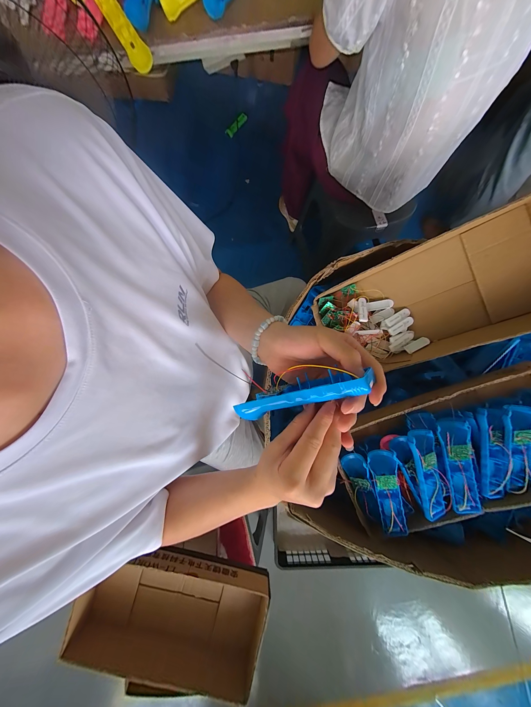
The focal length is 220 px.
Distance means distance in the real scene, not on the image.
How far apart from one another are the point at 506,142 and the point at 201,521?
1.645 m

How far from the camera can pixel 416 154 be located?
1.827 feet

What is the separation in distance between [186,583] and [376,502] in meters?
0.539

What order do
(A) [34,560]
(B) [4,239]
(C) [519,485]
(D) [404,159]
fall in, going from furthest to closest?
(D) [404,159]
(C) [519,485]
(A) [34,560]
(B) [4,239]

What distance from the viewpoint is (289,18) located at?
22.19 inches

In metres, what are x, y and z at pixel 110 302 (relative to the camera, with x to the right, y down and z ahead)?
(-0.120, -0.040, 0.174)

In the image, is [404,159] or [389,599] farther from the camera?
[389,599]

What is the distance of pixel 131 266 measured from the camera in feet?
0.633

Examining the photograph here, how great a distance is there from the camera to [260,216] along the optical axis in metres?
1.447

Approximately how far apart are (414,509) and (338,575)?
165.1 cm

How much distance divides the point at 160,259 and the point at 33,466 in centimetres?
19.0

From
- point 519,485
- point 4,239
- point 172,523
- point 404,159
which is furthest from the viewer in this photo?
point 404,159

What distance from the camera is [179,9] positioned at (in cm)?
55.4

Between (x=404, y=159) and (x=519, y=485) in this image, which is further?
(x=404, y=159)

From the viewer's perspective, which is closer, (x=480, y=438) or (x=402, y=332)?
(x=480, y=438)

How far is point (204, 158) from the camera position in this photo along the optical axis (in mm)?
1513

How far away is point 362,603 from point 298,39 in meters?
2.518

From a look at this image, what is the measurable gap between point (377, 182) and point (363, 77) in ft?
0.718

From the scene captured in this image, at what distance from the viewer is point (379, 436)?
49.1cm

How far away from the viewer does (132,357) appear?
196 millimetres

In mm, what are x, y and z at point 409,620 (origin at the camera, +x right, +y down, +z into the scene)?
(790, 1463, 1226)

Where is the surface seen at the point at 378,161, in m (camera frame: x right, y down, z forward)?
(0.303, -0.513, 0.598)

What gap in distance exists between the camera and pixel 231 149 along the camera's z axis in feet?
4.725
